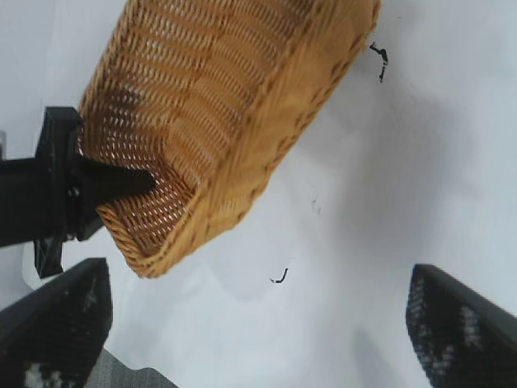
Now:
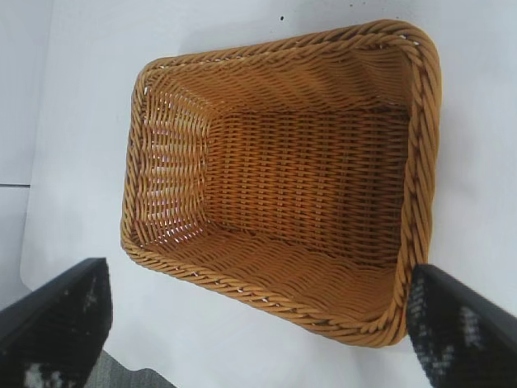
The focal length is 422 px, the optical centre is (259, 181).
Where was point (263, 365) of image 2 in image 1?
[264, 363]
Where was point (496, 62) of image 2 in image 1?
[496, 59]
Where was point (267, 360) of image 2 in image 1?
[268, 358]
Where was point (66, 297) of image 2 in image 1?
on the gripper
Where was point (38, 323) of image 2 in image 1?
on the gripper
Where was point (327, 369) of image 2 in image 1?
[328, 367]
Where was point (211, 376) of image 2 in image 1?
[212, 375]
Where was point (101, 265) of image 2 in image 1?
on the gripper
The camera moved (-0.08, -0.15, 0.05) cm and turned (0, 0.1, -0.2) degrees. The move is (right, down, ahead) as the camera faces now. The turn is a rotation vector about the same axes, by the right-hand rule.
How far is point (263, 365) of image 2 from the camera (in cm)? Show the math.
Match in image 1: (264, 363)
Lens distortion: small
With the camera's turn undone = (264, 363) rotated by (0, -0.1, 0.2) degrees = (263, 363)
Shift in y = 363 − 365 = -2 px, too small to triangulate
Depth ≈ 38.6 cm
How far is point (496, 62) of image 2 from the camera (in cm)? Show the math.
Match in image 1: (496, 59)
Lens distortion: small
With the camera's turn undone = (496, 59) rotated by (0, -0.1, 0.2) degrees = (495, 60)
Shift in y = 60 − 62 = -2 px, too small to triangulate
Depth ≈ 28.7 cm
